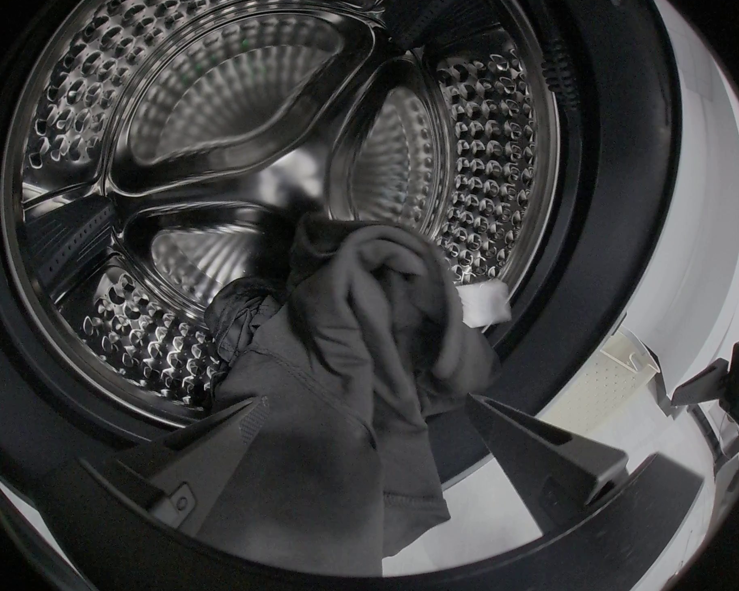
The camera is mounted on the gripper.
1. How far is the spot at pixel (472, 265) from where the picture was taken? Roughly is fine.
28 centimeters
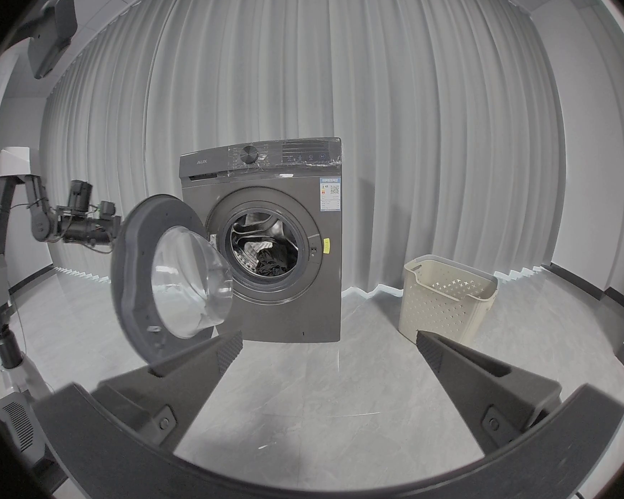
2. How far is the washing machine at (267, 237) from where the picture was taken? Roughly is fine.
94 centimeters
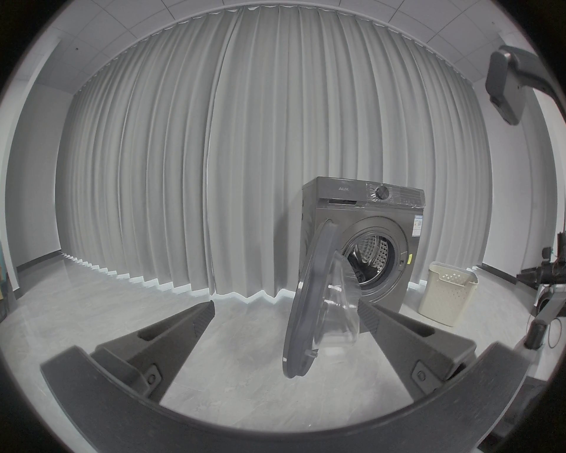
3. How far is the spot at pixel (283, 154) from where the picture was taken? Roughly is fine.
100 centimeters
